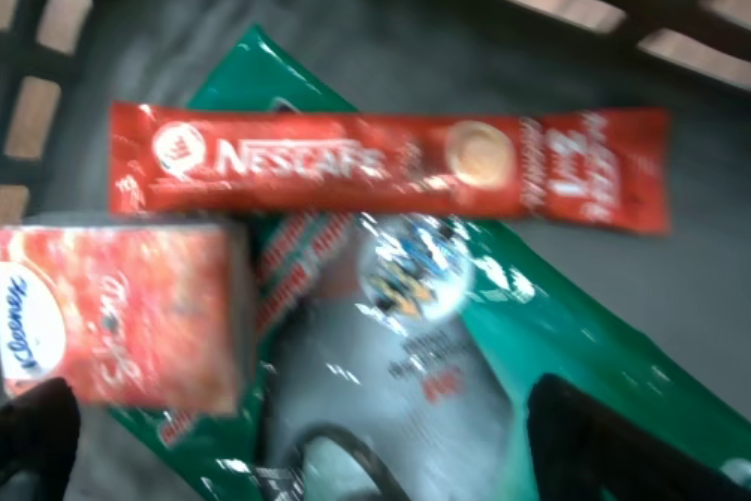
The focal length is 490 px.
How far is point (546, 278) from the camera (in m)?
0.141
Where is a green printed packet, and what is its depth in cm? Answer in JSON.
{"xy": [545, 331], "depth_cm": 14.0}
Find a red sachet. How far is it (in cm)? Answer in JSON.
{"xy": [564, 166], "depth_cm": 13.4}
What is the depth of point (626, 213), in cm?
13.4
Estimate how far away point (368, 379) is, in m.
0.150
